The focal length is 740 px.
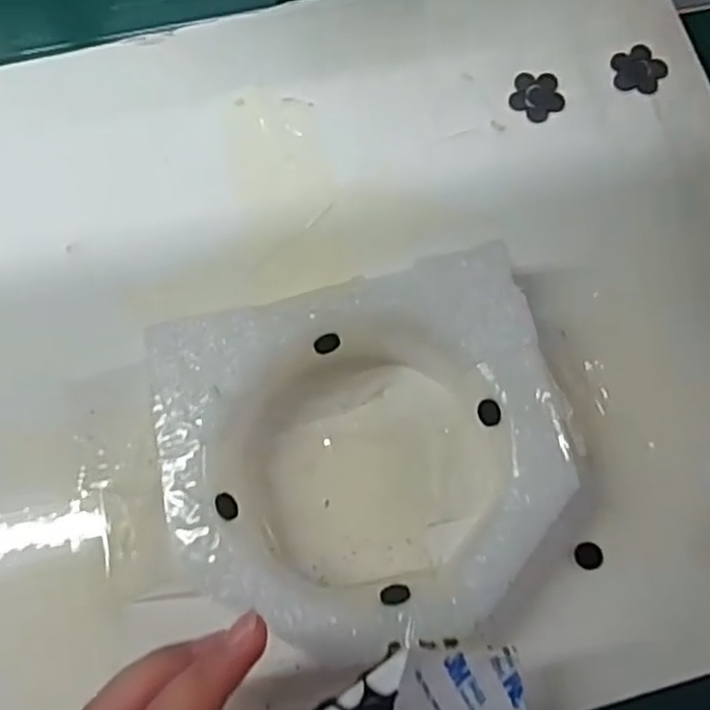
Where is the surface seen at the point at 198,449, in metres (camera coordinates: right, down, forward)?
(-0.057, 0.035, 0.270)

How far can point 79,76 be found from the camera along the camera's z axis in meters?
0.362

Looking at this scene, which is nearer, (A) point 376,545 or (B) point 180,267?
(A) point 376,545

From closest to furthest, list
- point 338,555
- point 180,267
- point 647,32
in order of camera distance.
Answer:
point 338,555, point 180,267, point 647,32

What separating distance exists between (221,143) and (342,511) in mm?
182

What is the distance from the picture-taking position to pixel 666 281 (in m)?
0.327

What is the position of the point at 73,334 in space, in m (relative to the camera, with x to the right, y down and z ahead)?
(-0.123, -0.009, 0.322)

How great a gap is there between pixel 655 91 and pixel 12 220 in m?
0.311

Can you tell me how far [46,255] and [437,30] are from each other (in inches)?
8.59

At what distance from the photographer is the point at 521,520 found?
0.857 ft

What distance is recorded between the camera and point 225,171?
13.65 inches

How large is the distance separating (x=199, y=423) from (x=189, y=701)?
10.0 centimetres

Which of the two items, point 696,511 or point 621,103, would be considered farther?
point 621,103

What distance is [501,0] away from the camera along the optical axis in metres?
0.370

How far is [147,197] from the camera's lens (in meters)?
0.342

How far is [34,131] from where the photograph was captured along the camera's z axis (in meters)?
0.355

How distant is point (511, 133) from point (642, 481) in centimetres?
17.2

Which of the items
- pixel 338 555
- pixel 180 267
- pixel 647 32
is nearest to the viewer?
pixel 338 555

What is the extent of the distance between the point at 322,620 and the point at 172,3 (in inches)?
12.61

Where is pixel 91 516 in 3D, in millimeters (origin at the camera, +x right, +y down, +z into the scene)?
(-106, 65, 298)

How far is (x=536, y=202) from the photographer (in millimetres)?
342

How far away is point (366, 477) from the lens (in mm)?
303
